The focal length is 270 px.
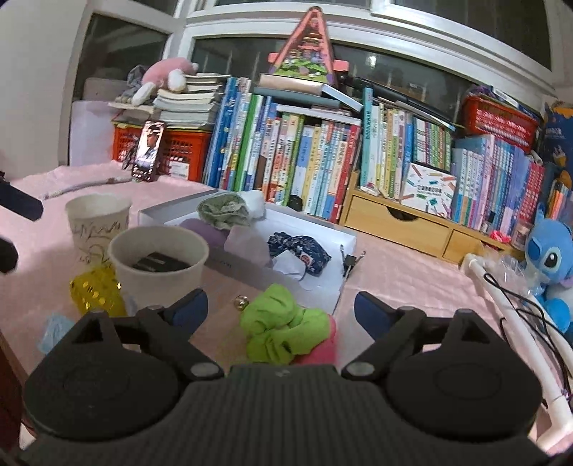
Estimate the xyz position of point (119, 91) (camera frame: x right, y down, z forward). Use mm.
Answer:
(-539, -450, 668)

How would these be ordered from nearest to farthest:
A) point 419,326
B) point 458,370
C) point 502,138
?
point 458,370, point 419,326, point 502,138

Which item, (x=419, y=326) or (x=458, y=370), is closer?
(x=458, y=370)

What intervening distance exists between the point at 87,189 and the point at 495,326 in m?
0.824

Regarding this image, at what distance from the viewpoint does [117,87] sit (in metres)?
0.654

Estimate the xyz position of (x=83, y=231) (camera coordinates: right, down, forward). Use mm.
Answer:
(-182, 2, 193)

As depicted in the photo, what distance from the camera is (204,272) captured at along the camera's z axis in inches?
12.31

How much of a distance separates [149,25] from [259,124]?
0.615m

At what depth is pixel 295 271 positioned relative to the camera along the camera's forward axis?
0.320m

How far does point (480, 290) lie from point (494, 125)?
39.1cm

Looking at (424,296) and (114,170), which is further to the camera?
(114,170)

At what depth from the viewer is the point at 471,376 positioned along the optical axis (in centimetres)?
4.5

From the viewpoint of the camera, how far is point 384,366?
0.057 m

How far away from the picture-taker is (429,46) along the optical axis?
1.789 ft

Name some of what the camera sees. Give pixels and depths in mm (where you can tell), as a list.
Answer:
- white plush (255, 208)
- dark blue floral pouch (300, 247): 359 mm
- binder clip (348, 260): 352 mm
- phone (147, 151): 609 mm
- small bell (240, 303): 221 mm
- bright green cloth (283, 328): 196 mm

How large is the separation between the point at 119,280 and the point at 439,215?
0.591 meters

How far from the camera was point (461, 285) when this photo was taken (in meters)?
0.410

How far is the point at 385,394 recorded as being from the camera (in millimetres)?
47
